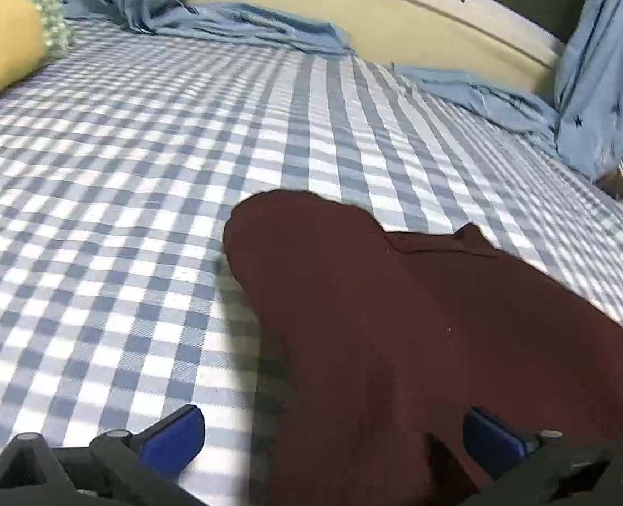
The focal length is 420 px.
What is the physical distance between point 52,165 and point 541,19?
57.38 inches

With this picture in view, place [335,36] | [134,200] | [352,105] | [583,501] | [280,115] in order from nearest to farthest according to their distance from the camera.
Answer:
[583,501], [134,200], [280,115], [352,105], [335,36]

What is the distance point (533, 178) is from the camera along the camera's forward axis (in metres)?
0.694

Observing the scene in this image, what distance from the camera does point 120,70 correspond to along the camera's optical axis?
579mm

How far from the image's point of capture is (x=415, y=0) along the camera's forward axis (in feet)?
3.371

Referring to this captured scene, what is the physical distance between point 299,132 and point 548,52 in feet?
3.609

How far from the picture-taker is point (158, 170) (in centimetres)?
35.6

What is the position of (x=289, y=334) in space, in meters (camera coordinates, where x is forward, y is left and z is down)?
(0.174, 0.009, 0.035)

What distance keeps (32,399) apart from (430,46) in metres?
1.271

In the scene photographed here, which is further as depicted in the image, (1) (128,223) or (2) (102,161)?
(2) (102,161)

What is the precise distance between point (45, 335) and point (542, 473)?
0.239 m

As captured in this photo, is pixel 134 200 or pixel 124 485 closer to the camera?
pixel 124 485

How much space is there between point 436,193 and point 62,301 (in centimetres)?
41.1

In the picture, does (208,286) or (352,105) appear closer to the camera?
(208,286)

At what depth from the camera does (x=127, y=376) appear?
19.4cm

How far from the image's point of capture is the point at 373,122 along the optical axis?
0.629 meters

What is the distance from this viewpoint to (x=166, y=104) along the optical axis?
1.602 feet

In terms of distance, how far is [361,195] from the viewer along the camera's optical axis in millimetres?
416

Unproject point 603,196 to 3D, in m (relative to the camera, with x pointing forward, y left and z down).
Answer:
(0.822, -0.708, -0.166)

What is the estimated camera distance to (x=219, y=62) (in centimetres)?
71.7

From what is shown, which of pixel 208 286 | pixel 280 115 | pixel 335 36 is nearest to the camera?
pixel 208 286

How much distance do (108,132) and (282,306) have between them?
334 millimetres

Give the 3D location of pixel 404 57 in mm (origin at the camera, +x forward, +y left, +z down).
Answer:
(1127, -267, -597)
